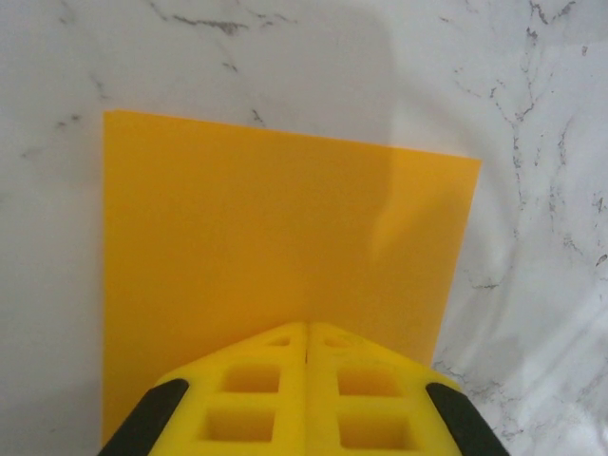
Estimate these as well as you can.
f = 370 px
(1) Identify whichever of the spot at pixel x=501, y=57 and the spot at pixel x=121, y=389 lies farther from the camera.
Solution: The spot at pixel x=501, y=57
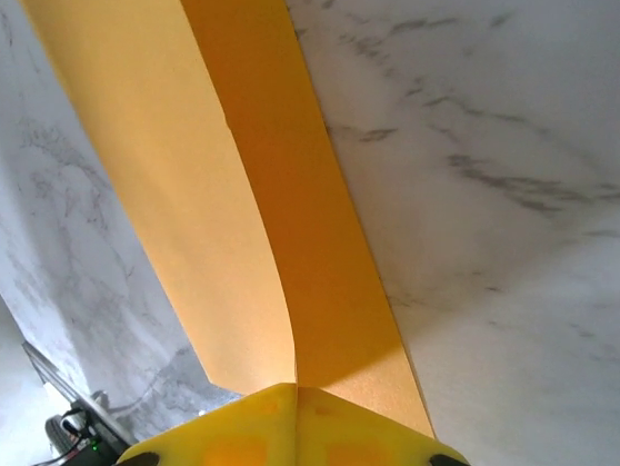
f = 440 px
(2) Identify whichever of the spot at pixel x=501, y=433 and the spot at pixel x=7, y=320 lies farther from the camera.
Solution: The spot at pixel x=7, y=320
